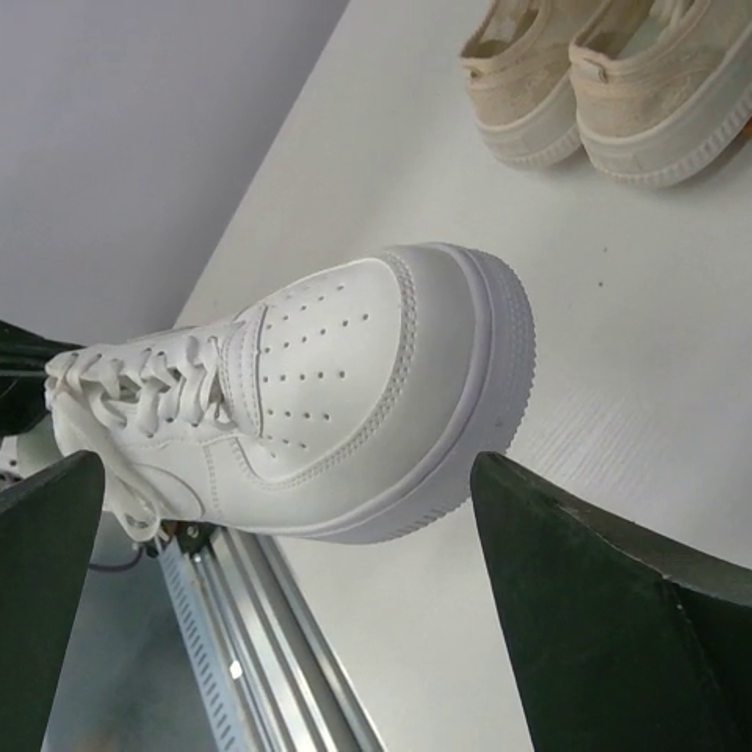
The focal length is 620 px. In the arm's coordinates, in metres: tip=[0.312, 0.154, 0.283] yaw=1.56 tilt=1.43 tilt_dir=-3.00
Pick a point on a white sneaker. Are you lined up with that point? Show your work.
White sneaker: at (328, 414)
Where the gripper would land, going straight down: (685, 588)
Error right in the picture ≈ -0.012 m
Error up in the picture ≈ 0.026 m
Picture right, in the arm's axes = (cos(yaw), sin(yaw)) = (cos(1.56), sin(1.56)) = (0.011, 1.000)
Picture up, in the arm's axes = (-sin(yaw), cos(yaw)) = (-1.000, 0.011)
Move = error right × picture right + error up × picture up = -0.012 × (0.011, 1.000) + 0.026 × (-1.000, 0.011) = (-0.026, -0.012) m
New position = tip + move = (0.312, 0.154) + (-0.026, -0.012) = (0.286, 0.142) m
Distance to move = √((-0.026)² + (-0.012)²) = 0.029 m
Lined up (within 0.02 m)? 0.029 ≥ 0.02, so no
